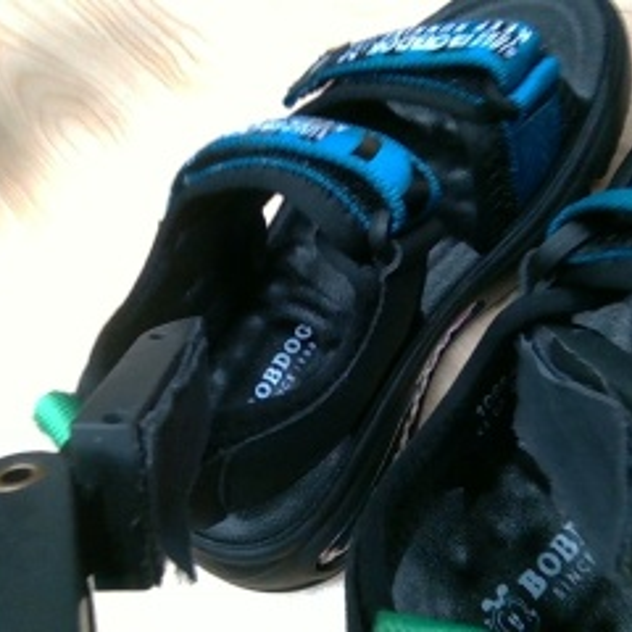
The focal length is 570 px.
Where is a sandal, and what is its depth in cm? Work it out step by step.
Position in the image: (448, 138)
Edge pixels: (203, 150), (462, 322)
Apparent size = √((462 - 203)² + (322 - 150)²) = 311 px
Real size ≈ 7.8 cm
Distance from the camera = focal length · real size / apparent size = 570 · 7.8 / 311 = 14.3 cm
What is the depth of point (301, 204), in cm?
11.0
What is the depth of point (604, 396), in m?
0.072
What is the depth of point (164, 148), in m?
0.246
